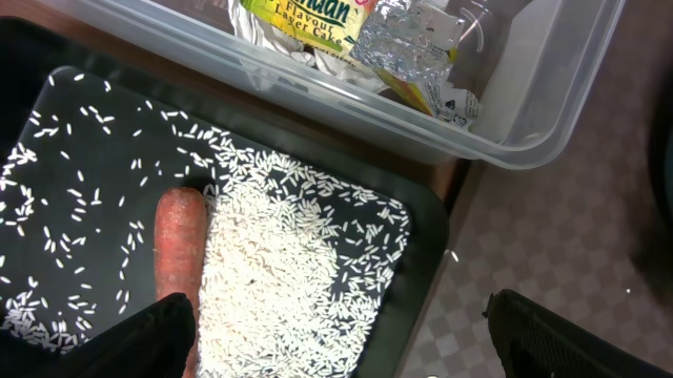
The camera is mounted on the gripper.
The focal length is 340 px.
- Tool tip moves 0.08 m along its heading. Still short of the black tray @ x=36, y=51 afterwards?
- Yes
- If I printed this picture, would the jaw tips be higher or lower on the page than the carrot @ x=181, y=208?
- Lower
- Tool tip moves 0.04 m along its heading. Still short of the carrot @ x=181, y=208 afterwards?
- Yes
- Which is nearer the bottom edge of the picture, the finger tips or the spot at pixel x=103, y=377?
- The spot at pixel x=103, y=377
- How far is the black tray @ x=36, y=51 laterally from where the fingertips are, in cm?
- Left: 18.3 cm
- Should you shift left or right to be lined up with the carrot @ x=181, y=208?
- Left
